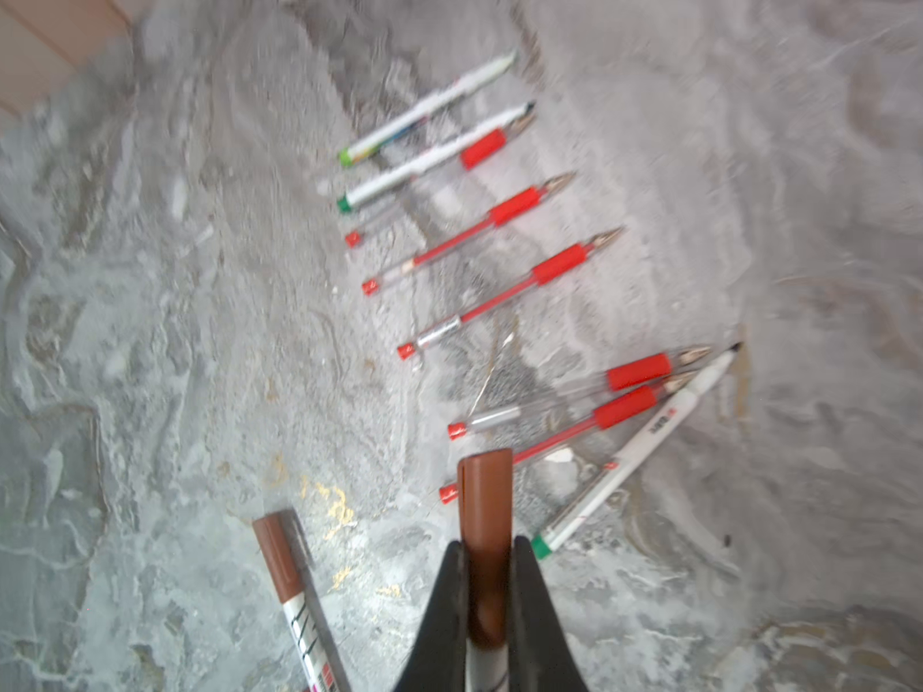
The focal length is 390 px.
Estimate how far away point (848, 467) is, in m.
0.171
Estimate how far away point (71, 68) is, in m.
0.322
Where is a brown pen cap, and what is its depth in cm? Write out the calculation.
Pixel: (483, 469)
Edge pixels: (485, 452), (485, 648)
Size in pixels = 648 - 452 = 196 px
True size ≈ 4.1 cm
Depth = focal length × true size / size in pixels = 390 × 4.1 / 196 = 8.2 cm
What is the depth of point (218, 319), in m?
0.242
